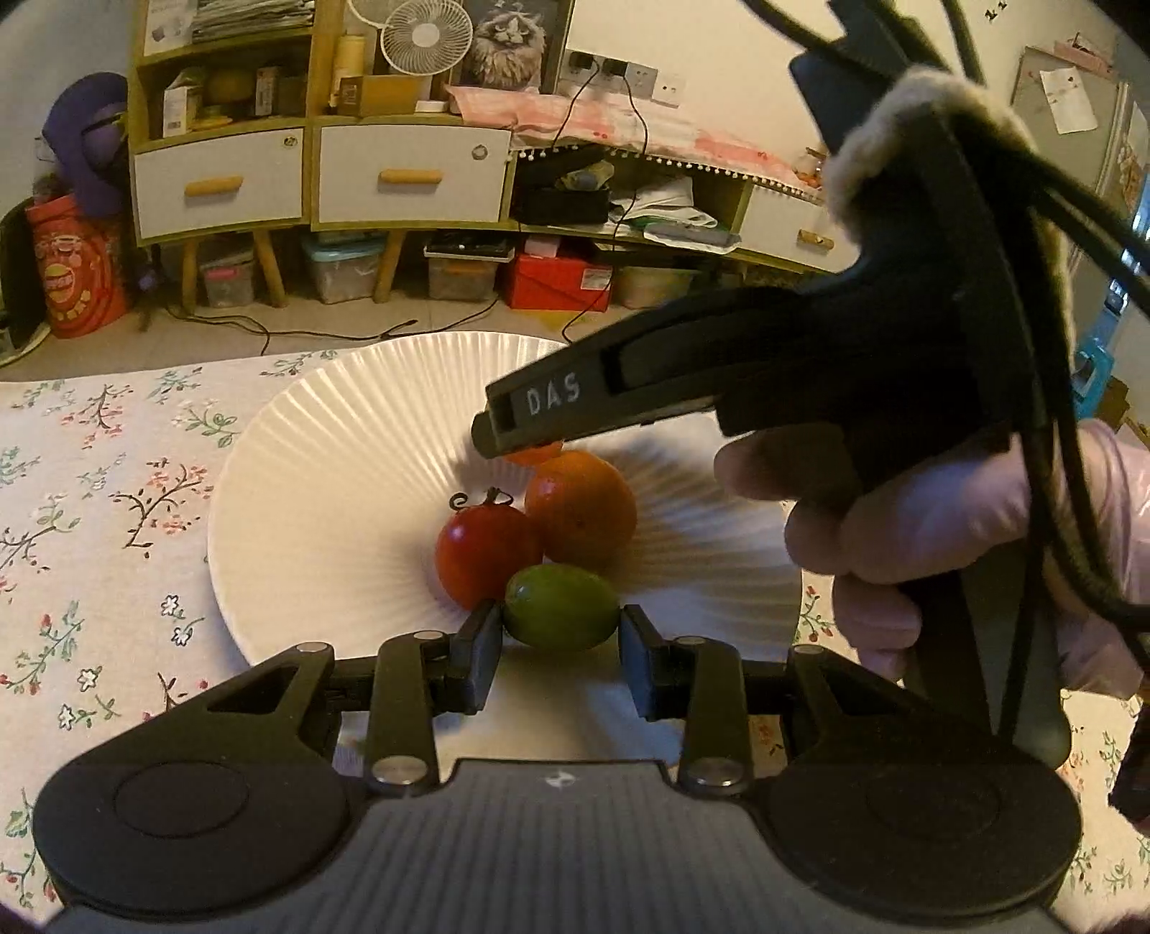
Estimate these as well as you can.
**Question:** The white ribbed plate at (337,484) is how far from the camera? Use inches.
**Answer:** ~7.5 inches.

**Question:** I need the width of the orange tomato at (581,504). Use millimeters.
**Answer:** ~36 millimeters.

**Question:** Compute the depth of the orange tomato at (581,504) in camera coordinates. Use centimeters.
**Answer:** ~18.4 centimeters.

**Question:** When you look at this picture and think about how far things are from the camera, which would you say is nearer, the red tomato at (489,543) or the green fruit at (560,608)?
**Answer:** The green fruit.

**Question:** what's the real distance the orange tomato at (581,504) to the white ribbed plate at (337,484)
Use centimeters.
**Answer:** ~9.1 centimeters.

